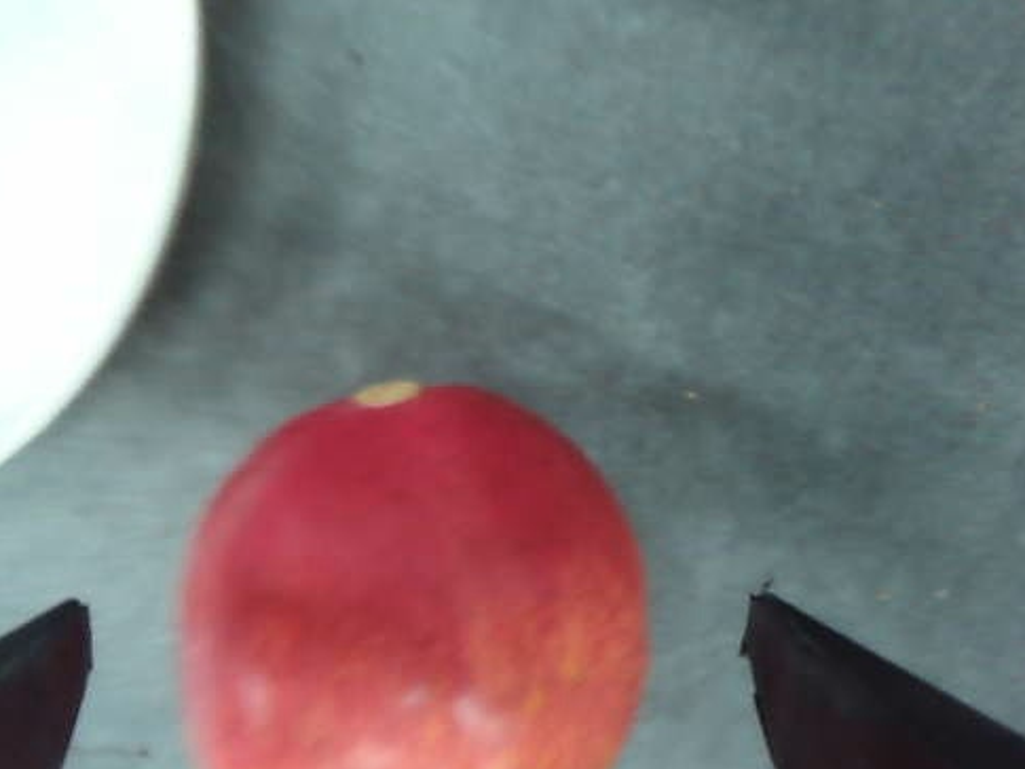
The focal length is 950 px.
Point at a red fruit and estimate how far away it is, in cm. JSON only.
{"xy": [413, 613], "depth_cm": 12.6}
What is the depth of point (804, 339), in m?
0.184
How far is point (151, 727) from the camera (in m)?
0.214
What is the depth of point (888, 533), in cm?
18.3
